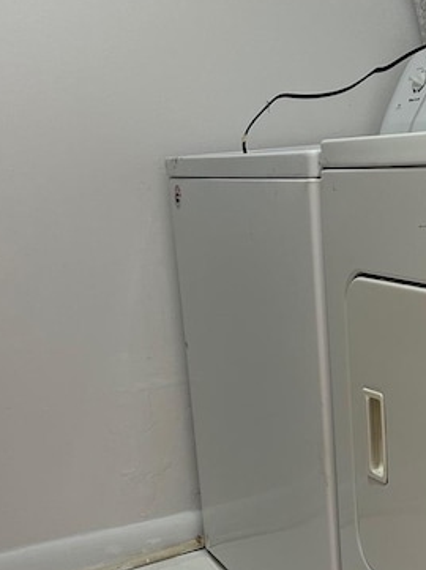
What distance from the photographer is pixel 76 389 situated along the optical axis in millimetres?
1981

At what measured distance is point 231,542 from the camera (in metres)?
1.87

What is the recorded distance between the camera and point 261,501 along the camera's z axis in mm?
1683

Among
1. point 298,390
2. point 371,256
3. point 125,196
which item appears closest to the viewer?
point 371,256

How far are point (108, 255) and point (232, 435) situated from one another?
480 mm

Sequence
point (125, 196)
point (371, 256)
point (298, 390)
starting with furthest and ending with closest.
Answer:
point (125, 196) > point (298, 390) > point (371, 256)

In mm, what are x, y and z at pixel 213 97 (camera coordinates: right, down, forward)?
(5, -390, 2014)

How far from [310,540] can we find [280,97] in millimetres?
1006

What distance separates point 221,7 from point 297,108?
0.26 meters

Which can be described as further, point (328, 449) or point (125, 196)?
point (125, 196)

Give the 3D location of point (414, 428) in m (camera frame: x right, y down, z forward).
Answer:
(0.26, 0.19, 1.16)

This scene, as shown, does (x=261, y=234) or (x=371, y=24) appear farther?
(x=371, y=24)

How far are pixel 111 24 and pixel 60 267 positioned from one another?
19.5 inches

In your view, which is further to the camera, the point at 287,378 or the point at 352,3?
the point at 352,3

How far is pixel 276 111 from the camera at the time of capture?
2.06 m

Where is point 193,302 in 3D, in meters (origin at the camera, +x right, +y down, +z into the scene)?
(-0.04, 0.04, 1.91)

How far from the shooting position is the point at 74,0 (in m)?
1.91

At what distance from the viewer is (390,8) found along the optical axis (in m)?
2.11

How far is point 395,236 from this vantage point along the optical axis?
1.16 metres

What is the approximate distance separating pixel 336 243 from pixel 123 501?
0.99m

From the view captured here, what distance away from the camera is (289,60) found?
2056 mm

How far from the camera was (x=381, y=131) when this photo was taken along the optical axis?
202 cm

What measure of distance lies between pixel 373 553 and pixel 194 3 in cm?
121
